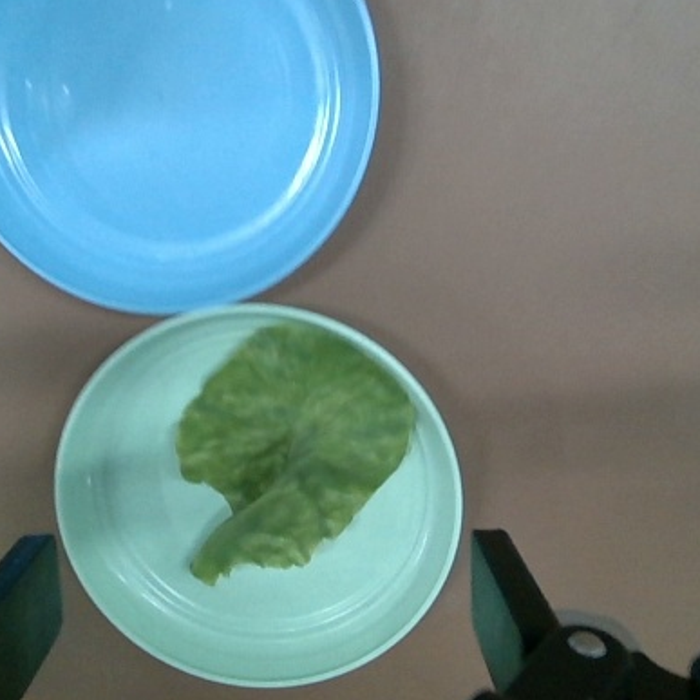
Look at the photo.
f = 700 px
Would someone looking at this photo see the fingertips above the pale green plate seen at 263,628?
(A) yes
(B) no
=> (A) yes
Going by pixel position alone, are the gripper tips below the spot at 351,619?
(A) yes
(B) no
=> (B) no
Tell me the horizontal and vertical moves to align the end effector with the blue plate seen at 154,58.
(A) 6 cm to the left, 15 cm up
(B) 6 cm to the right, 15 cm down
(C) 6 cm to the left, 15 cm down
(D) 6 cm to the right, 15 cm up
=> (A) 6 cm to the left, 15 cm up
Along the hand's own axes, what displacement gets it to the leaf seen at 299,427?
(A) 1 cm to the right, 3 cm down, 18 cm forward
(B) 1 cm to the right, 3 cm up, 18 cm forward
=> (A) 1 cm to the right, 3 cm down, 18 cm forward
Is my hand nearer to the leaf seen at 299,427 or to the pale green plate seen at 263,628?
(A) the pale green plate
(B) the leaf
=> (B) the leaf
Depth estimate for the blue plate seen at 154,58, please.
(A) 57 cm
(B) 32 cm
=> (B) 32 cm
